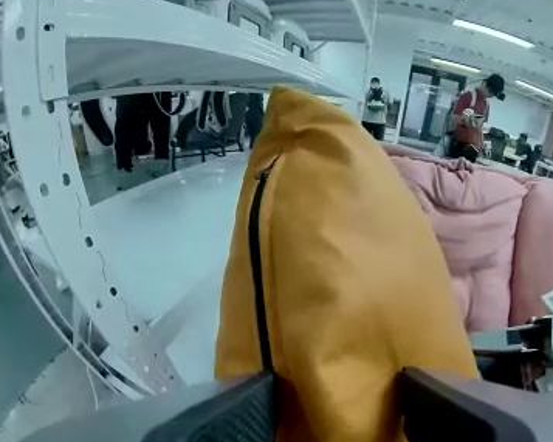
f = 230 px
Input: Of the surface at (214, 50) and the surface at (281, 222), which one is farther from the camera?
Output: The surface at (214, 50).
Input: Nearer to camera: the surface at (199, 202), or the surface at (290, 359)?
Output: The surface at (290, 359).
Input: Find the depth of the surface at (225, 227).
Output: 21.8 in.
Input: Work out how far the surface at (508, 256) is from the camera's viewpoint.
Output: 14.1 in.
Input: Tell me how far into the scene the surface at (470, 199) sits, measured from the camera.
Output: 14.5 in.
